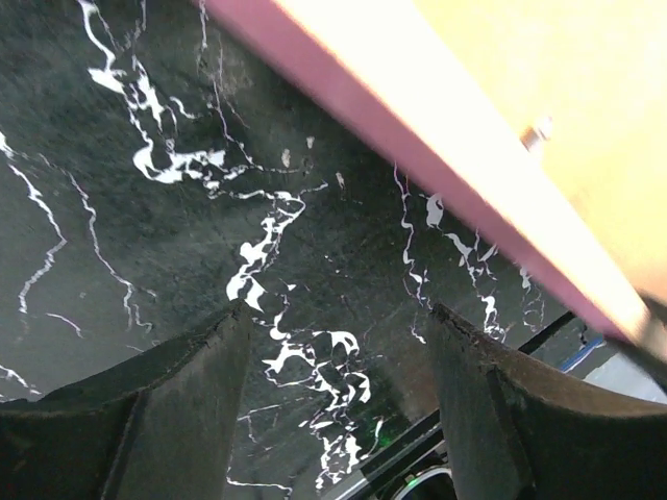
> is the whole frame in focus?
No, the veined surface is fairly sharp but the pale object up close is blurred.
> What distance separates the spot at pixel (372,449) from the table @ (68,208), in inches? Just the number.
10.8
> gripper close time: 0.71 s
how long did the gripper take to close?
0.71 s
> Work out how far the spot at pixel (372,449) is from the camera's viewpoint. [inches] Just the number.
13.3
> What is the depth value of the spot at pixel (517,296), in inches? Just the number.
12.7
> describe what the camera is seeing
Two dark gripper fingers reach over a black surface with white marble-like veins, with a blurry cream panel with a pinkish edge at the upper right.
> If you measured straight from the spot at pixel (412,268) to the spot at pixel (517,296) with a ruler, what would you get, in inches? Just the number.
4.5
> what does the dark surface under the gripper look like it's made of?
Black marble, or a marble-look laminate
